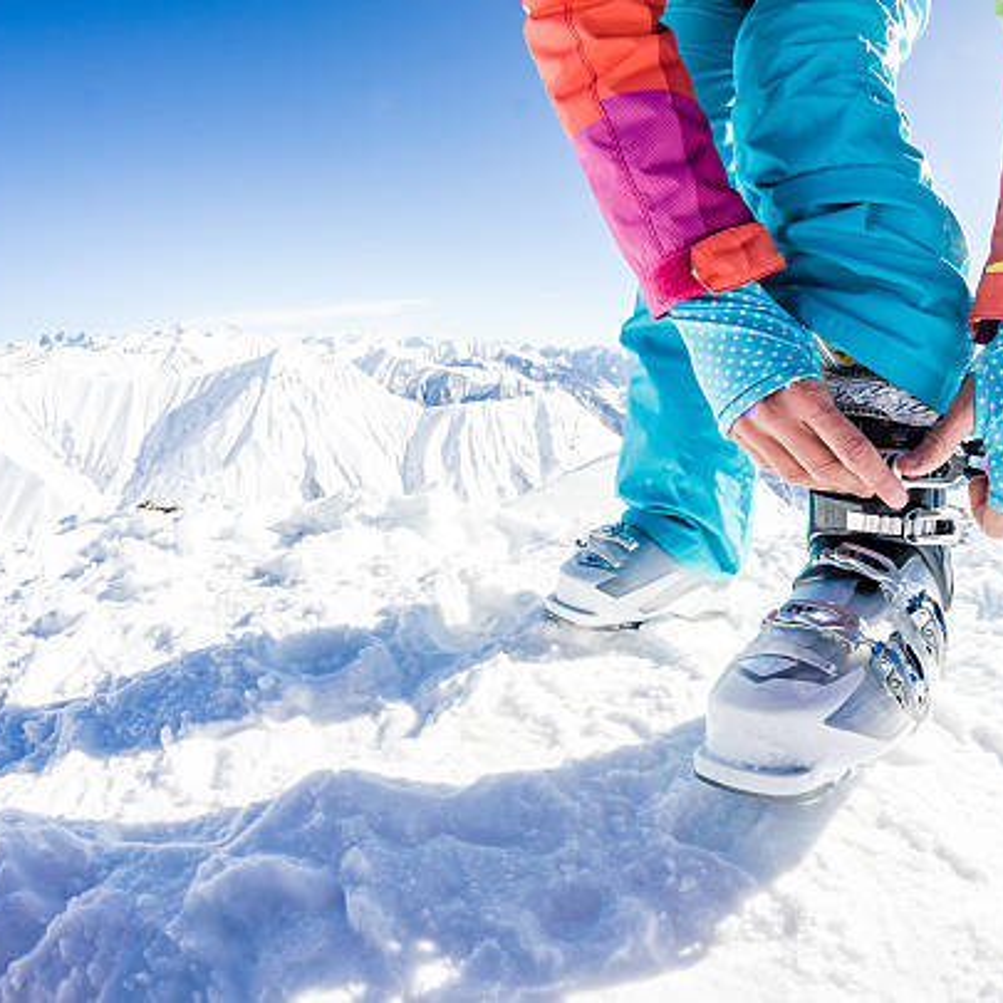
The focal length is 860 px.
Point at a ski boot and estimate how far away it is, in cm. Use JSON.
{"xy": [843, 627], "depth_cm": 68.8}
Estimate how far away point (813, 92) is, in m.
0.77
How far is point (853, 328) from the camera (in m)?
0.72
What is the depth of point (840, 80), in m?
0.77
